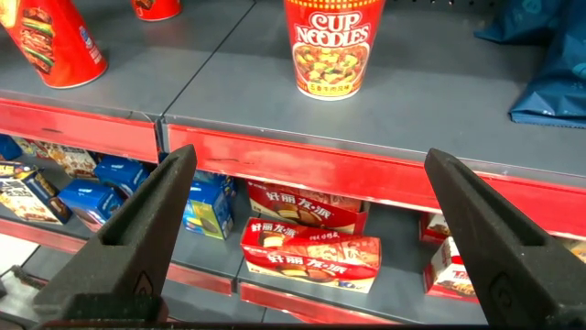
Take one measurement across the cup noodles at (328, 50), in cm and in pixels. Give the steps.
Physical size ≈ 7.2 cm
Endpoints: (291, 50), (371, 50)
Size in the image = 371 − 291 = 80 px
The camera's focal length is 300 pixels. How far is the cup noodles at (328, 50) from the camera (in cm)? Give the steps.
Distance = focal length × physical size / size in the image = 300 × 7.2 / 80 = 27.0 cm
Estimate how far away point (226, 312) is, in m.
0.723
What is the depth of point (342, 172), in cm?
26.6
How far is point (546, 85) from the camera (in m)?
0.277
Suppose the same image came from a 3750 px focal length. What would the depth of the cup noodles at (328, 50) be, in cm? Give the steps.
Distance = focal length × physical size / size in the image = 3750 × 7.2 / 80 = 337.5 cm
